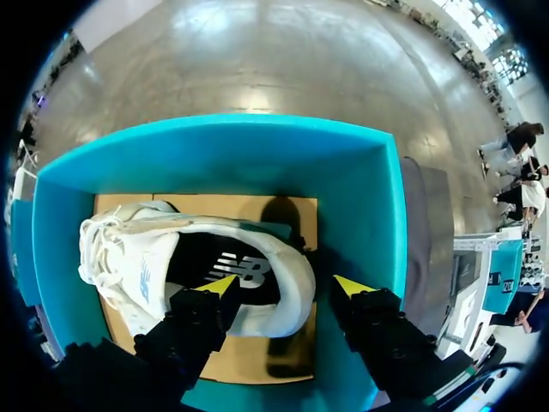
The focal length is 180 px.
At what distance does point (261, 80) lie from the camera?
108.9cm

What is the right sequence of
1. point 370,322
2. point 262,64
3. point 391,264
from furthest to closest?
point 262,64 → point 391,264 → point 370,322

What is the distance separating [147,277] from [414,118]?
2.094 m

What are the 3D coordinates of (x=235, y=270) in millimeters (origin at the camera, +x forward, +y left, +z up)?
(148, 45, -52)

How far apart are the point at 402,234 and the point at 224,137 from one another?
10.5 centimetres

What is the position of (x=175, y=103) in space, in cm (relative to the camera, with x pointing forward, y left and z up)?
(97.0, 82.2, 79.5)

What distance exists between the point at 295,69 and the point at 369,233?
1570 millimetres

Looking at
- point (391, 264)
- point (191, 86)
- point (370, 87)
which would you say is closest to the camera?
point (391, 264)

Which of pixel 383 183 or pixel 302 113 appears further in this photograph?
pixel 302 113

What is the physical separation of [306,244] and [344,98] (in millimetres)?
1417

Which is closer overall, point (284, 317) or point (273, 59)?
point (284, 317)

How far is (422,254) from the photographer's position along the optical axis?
0.770ft

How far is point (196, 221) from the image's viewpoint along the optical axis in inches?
4.16

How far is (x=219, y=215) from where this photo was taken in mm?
197

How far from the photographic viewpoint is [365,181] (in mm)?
106

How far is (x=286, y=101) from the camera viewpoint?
1.095m

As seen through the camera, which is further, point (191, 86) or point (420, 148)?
point (420, 148)

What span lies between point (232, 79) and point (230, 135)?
1.422 meters

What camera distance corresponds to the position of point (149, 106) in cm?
93.3

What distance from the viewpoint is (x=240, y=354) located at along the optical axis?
0.178 meters

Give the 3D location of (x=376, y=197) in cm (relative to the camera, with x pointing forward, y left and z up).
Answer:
(9.6, -5.2, 0.8)

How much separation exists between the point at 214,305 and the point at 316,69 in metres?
1.713

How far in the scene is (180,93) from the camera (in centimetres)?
98.3
